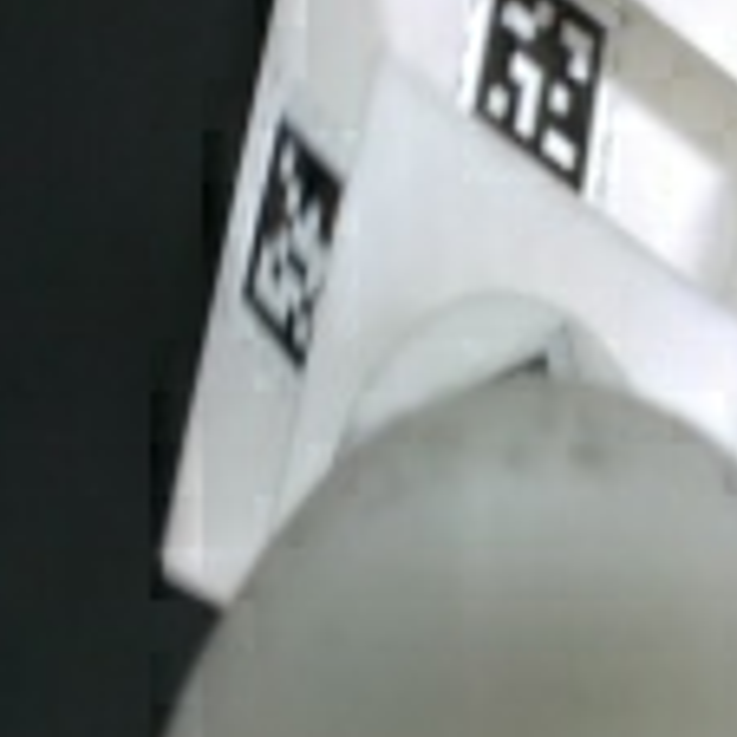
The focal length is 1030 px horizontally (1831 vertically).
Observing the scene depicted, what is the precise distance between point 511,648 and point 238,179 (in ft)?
0.44

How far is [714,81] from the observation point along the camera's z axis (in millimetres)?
177

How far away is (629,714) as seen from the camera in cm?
6.6

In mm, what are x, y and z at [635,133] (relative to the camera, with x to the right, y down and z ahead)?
(48, -24, 181)

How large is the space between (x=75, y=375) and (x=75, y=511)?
0.02 m

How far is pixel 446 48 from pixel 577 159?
2.5 centimetres

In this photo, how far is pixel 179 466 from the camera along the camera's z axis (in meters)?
0.20

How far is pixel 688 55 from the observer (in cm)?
17.8

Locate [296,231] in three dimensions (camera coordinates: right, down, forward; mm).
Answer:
(-12, -13, 181)

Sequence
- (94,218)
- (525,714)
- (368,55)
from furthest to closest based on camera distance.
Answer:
(94,218)
(368,55)
(525,714)

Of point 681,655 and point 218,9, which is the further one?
point 218,9

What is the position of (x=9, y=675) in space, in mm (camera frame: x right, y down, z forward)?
(-70, 34, 212)

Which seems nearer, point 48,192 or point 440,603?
point 440,603

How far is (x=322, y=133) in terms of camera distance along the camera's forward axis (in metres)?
0.18

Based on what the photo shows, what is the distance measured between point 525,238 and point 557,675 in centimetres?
7.0

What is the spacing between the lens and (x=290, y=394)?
186 millimetres

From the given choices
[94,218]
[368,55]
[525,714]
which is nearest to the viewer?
[525,714]

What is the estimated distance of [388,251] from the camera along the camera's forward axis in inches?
5.31

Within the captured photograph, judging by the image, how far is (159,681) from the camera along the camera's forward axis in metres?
0.21

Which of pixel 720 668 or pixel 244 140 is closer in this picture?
pixel 720 668

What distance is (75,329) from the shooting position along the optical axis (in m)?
0.20

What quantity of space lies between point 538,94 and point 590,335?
0.06m
